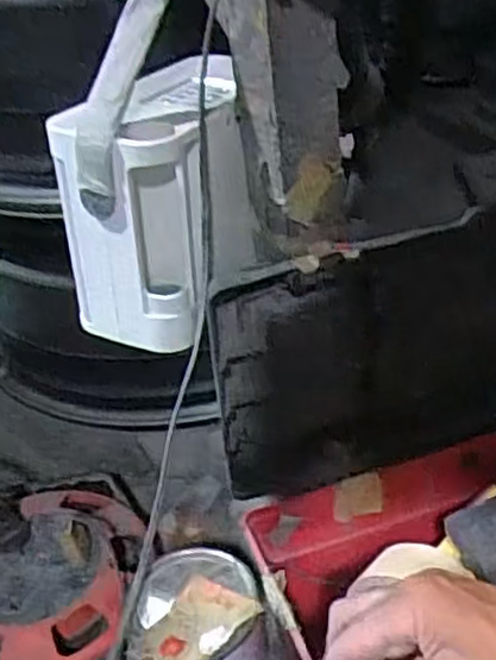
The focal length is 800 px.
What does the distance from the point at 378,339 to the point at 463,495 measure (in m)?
0.180

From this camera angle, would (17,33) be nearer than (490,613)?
No

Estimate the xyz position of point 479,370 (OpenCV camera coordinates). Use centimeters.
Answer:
(19.2, 3.3, 65.5)

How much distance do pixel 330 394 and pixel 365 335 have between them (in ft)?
0.186

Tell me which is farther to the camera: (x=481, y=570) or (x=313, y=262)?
(x=481, y=570)

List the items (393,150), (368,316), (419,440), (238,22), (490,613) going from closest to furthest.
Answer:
(490,613) < (238,22) < (368,316) < (419,440) < (393,150)

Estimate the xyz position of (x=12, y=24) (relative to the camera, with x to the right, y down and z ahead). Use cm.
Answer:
(-20.4, -26.4, 71.9)

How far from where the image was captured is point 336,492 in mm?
646

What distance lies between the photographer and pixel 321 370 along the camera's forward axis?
0.609m

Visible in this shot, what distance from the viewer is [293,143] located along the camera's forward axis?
1.766ft

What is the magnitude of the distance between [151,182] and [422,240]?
189 millimetres

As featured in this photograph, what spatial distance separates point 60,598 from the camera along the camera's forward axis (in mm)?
650

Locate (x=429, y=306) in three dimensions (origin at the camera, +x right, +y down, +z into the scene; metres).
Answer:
(0.137, -0.018, 0.602)

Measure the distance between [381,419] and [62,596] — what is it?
29.9 centimetres

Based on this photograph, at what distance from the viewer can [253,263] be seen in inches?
22.11

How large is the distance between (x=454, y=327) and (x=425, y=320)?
0.101ft

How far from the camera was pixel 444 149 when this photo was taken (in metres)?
1.194

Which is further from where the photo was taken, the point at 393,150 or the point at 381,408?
the point at 393,150

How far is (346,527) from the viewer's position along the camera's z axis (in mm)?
660

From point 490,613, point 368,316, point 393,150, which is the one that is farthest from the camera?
point 393,150

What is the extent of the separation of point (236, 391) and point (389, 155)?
2.295 ft

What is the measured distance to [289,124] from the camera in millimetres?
531

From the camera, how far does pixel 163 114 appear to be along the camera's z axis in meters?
0.545
